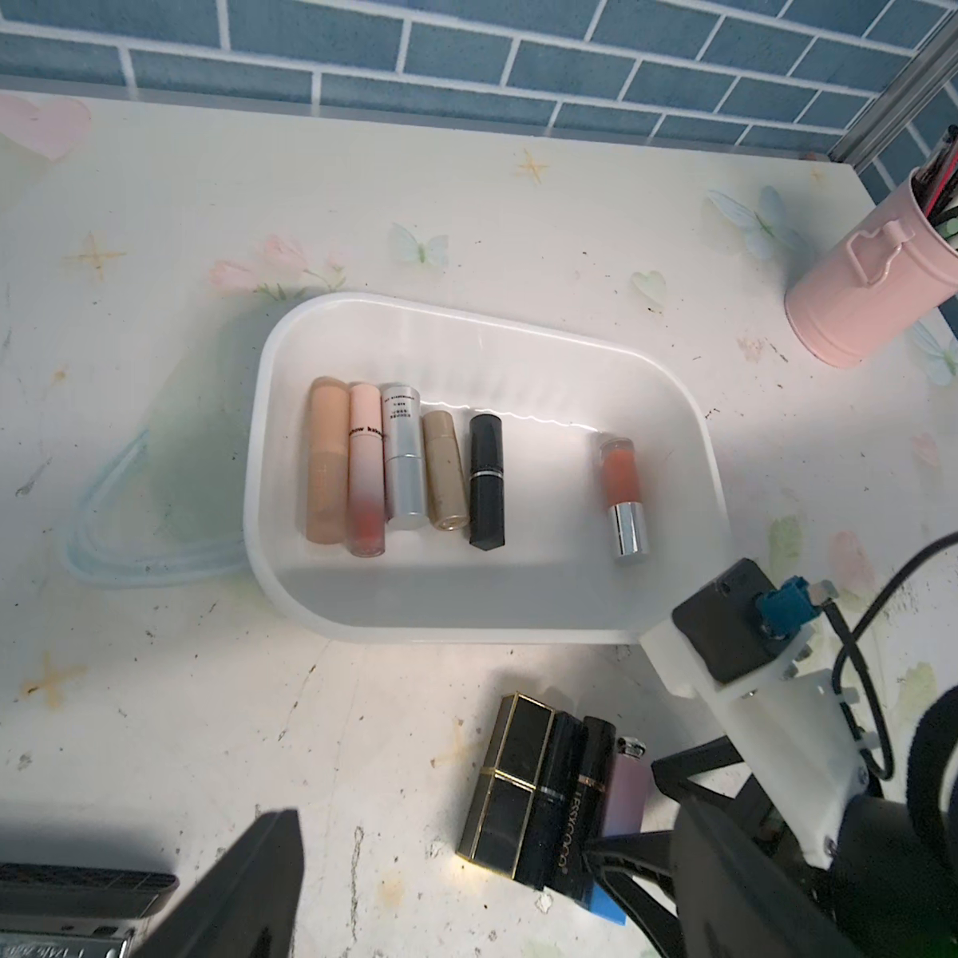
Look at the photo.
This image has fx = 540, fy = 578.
### The distance from the gripper fingertips to the pink-and-blue lipstick seen at <623, 797> is what? I need it in mm.
~213 millimeters.

### How far are you from the white storage box seen at <483, 328>? Measure from the fingertips. I need it in mm.
~251 millimeters.

